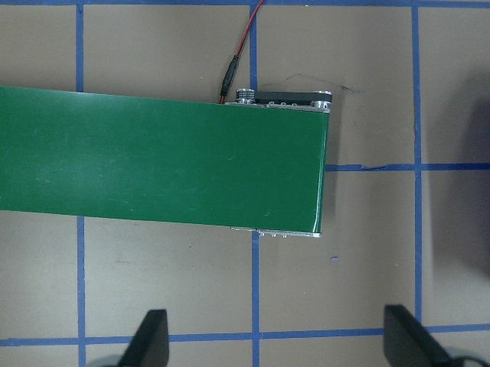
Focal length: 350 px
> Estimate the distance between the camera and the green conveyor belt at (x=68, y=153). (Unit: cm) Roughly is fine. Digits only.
43
